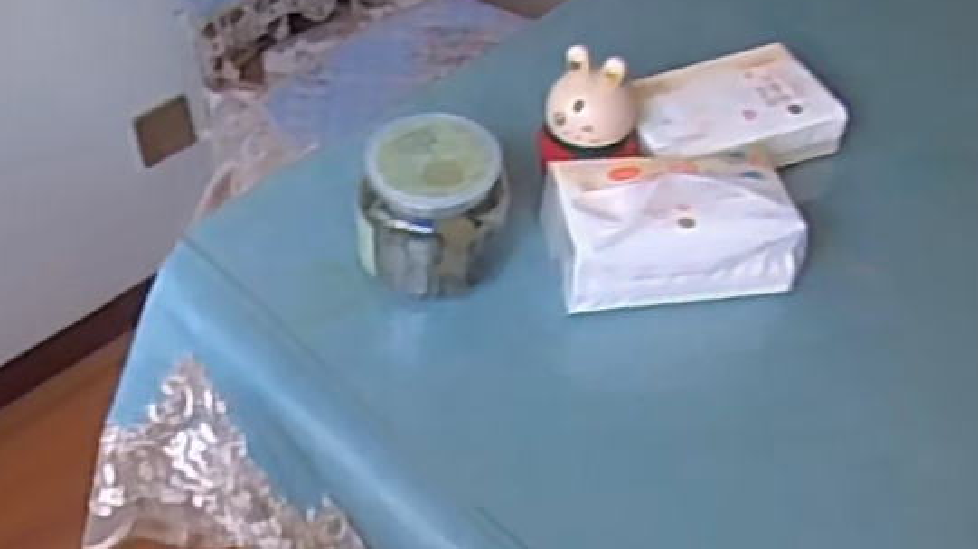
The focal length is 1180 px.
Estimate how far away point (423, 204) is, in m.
0.777
